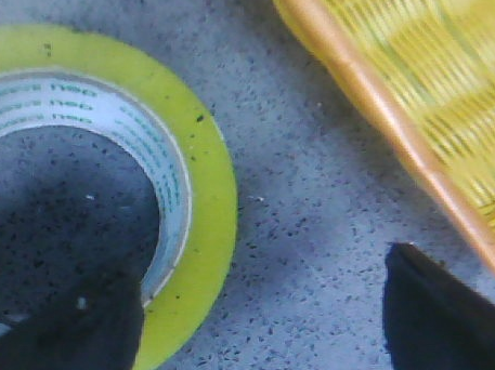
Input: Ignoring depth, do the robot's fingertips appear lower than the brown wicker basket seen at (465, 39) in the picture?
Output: yes
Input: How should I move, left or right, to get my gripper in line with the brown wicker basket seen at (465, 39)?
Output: right
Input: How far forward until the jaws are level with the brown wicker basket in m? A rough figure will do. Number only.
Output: 0.18
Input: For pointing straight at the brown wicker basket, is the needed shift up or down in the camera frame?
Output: up
